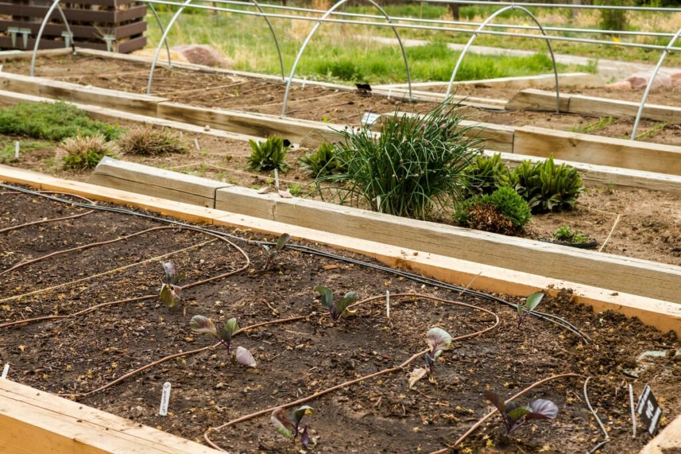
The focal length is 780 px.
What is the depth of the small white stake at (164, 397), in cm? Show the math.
Opposite edges: (168, 381), (162, 416)
True size ≈ 10.4 cm
Size in the image = sqrt((168 - 162)^2 + (416 - 381)^2) = 36 px
Distance from the camera = focal length * true size / size in the image = 780 * 10.4 / 36 = 225.3 cm
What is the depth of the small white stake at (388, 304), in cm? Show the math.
Opposite edges: (388, 290), (387, 318)
True size ≈ 10.9 cm
Size in the image = sqrt((388 - 387)^2 + (318 - 290)^2) = 28 px
Distance from the camera = focal length * true size / size in the image = 780 * 10.9 / 28 = 303.6 cm
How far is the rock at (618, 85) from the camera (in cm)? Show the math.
Opposite edges: (604, 85), (631, 86)
True size ≈ 34.0 cm
Size in the image = sqrt((631 - 604)^2 + (86 - 85)^2) = 27 px
Distance from the camera = focal length * true size / size in the image = 780 * 34.0 / 27 = 982.2 cm
